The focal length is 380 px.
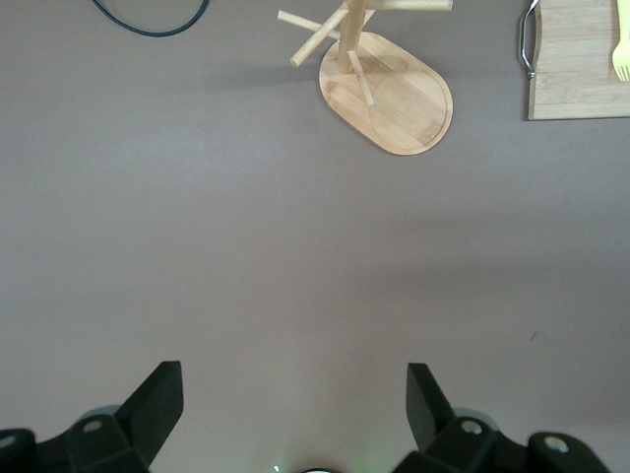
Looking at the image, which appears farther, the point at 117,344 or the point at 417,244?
the point at 117,344

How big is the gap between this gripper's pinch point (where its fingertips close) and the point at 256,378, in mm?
550

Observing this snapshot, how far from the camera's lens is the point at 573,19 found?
0.552 m

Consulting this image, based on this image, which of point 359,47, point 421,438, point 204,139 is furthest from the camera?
point 204,139

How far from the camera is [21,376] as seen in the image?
684 millimetres

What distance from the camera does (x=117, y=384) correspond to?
0.682 metres

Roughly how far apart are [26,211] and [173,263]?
0.857ft

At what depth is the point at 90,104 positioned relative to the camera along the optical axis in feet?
1.983

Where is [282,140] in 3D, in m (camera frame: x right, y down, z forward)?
(-0.057, -0.159, 0.607)

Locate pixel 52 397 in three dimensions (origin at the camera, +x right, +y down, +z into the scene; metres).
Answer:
(-0.484, 0.286, 0.690)

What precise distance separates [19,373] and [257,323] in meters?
0.446

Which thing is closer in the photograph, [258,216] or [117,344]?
[258,216]

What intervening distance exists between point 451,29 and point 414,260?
0.361 metres

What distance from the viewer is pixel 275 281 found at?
2.114 feet

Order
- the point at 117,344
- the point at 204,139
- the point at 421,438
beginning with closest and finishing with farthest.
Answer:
the point at 421,438 → the point at 204,139 → the point at 117,344

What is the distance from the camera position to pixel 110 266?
0.647 meters

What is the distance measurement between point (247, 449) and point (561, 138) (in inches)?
29.73

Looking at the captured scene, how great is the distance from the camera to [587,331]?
64.5cm

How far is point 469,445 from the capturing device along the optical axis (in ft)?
0.324

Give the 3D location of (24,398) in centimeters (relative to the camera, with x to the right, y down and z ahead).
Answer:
(-53.6, 28.7, 69.0)

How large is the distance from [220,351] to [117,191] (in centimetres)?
32.1

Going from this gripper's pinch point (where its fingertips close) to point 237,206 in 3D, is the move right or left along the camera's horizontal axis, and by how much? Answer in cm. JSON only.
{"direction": "left", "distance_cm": 12.1}

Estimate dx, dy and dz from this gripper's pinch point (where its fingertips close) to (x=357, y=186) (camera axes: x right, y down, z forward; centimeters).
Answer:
(7.4, -14.9, 45.1)

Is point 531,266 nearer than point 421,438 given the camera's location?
No

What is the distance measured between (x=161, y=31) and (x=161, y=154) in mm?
187

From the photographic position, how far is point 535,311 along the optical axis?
0.641m

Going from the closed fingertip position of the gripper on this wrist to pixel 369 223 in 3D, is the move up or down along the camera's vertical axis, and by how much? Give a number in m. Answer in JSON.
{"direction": "up", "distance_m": 0.091}
